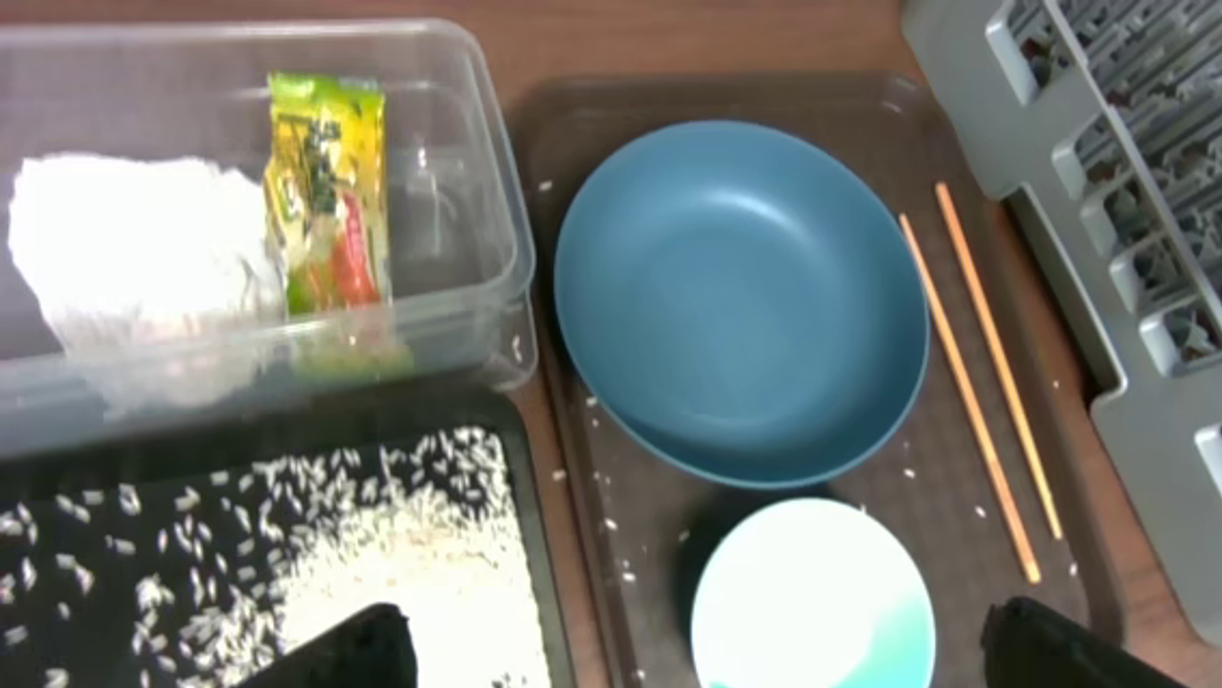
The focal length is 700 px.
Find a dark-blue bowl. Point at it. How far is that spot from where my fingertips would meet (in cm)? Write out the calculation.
Where the fingertips would meet: pixel (688, 637), depth ≈ 9.5 cm
Dark-blue bowl: pixel (744, 311), depth ≈ 40.1 cm
Forward = object depth - fingertip depth = 40.1 - 9.5 = 30.6 cm
Right of the fingertips ≈ 2.9 cm
Down from the fingertips ≈ -7.8 cm
Distance = √(forward² + right² + down²) = √(30.6² + 2.9² + (-7.8)²) = 31.7 cm
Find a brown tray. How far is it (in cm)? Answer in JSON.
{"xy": [658, 514], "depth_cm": 35.9}
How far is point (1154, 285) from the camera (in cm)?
40.4
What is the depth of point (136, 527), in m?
0.297
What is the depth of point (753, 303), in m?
0.404
